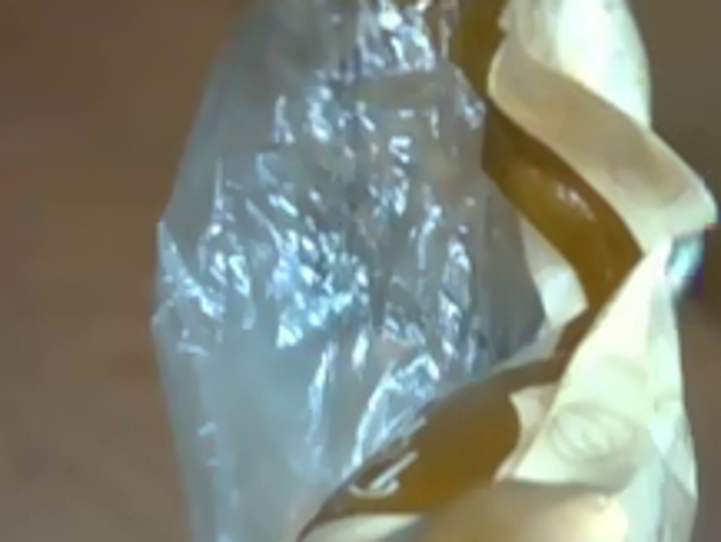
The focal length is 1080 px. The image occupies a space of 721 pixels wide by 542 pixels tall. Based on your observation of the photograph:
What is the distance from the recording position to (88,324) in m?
0.523

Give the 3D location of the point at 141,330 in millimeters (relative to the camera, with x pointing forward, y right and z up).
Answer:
(524, -102, -30)

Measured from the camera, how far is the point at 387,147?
0.110 m

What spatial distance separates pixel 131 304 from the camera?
53.2 cm

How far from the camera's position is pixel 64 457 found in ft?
1.587

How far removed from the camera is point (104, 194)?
1.861ft

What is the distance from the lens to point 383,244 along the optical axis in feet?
0.358

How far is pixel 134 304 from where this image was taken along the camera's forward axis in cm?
53.2

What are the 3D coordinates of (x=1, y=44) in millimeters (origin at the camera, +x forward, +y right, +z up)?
(613, -188, 118)

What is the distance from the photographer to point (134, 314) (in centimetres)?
52.9

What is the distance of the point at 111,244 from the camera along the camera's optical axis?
0.551 meters
